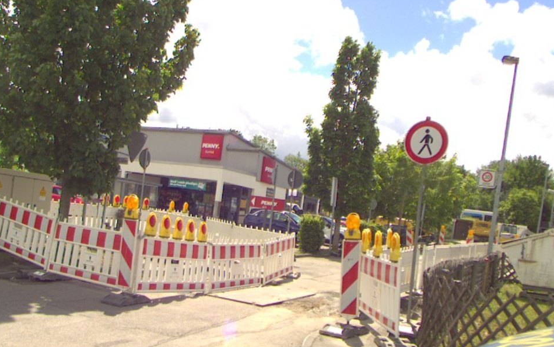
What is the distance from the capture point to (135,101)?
522 inches

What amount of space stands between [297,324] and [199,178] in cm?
3474

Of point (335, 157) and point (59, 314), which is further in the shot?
point (335, 157)

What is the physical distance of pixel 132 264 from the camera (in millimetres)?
8755

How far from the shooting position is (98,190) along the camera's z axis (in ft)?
39.7

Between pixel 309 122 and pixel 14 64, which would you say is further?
pixel 309 122

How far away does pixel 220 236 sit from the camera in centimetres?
1703

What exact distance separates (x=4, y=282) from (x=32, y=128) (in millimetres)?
3820

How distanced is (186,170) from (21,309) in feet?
119

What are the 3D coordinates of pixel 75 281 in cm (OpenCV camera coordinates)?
(-373, 192, 1023)

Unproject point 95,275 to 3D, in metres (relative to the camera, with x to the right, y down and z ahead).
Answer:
(-3.11, 1.66, 9.48)

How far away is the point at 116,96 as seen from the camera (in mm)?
11217

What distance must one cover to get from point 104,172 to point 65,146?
1043 millimetres

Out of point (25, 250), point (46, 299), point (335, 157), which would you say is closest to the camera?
point (46, 299)

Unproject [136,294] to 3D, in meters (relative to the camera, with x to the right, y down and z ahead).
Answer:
(-2.25, 1.85, 8.93)

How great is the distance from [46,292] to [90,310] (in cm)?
127

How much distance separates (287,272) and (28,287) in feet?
22.6

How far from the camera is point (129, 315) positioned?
26.0 feet

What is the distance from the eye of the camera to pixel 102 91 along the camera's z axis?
11841 mm

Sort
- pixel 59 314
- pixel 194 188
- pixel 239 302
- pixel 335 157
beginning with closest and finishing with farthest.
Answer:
1. pixel 59 314
2. pixel 239 302
3. pixel 335 157
4. pixel 194 188

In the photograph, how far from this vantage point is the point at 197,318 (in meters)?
8.24

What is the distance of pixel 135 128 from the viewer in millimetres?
11894
